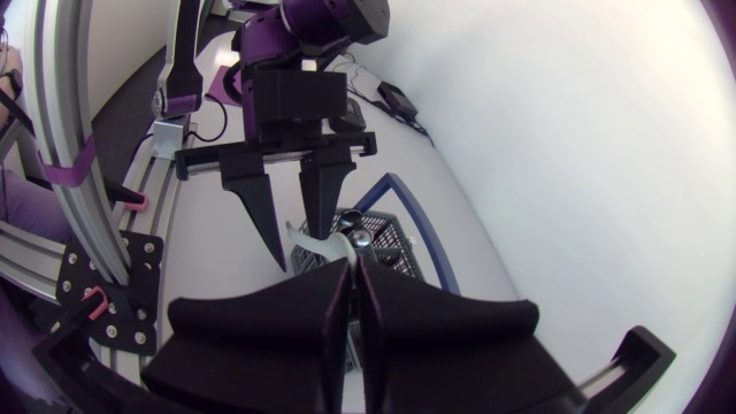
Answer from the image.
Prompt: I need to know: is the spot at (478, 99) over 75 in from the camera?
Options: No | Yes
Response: No

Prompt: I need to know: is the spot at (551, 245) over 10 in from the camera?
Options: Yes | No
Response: Yes

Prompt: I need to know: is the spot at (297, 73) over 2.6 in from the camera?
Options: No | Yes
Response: Yes

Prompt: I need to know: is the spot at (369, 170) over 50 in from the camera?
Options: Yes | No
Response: No

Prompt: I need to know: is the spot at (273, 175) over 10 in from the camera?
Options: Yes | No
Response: Yes

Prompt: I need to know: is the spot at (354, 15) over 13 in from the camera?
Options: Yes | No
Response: No

